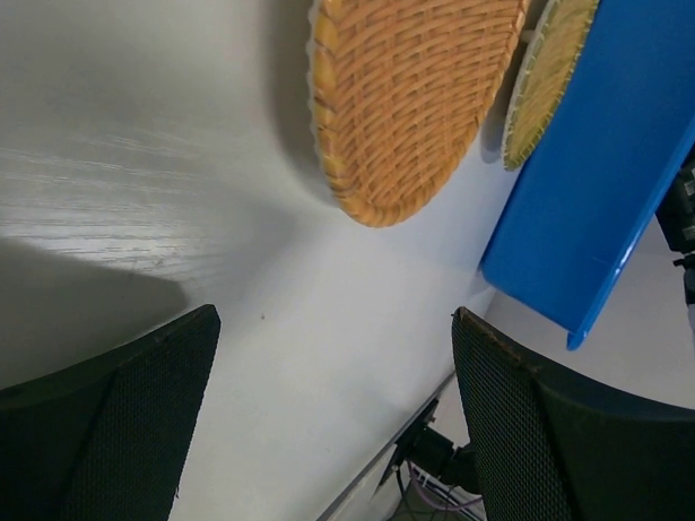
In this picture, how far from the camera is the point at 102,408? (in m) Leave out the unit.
0.082
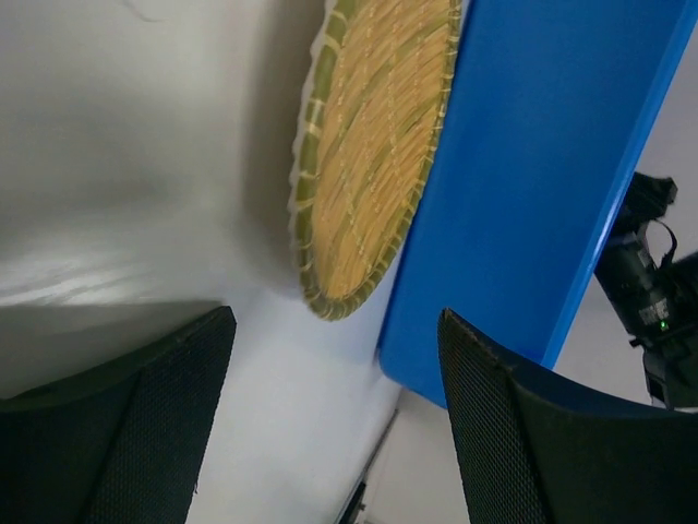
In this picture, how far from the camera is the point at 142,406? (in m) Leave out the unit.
0.086
